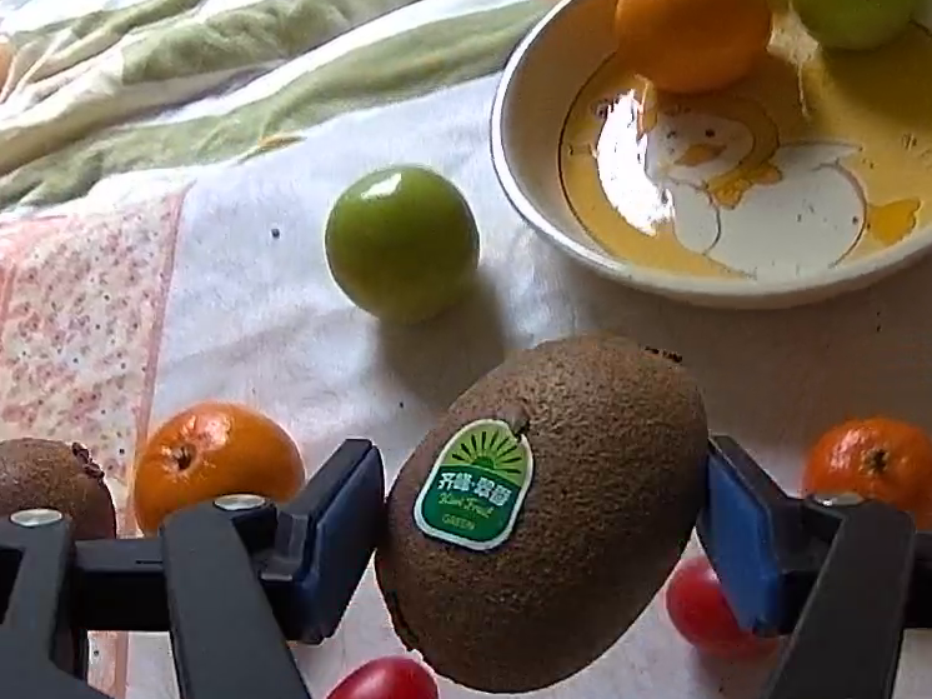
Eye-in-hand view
### A curtain drawn sideways across the camera's view hides the red tomato at column 381, row 684 sooner than the kiwi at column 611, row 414. Was it drawn from the right or left?
Left

### If I tell someone standing where the camera is to look left of the kiwi to find the red tomato at column 381, row 684, is that correct advice?
Yes

### A scanner reads this picture one horizontal line at a time, beginning with the top line. Which of the kiwi or the red tomato at column 381, row 684 does it reach first?
The kiwi

### Would an on-camera flash light the kiwi less strongly than the red tomato at column 381, row 684?
No

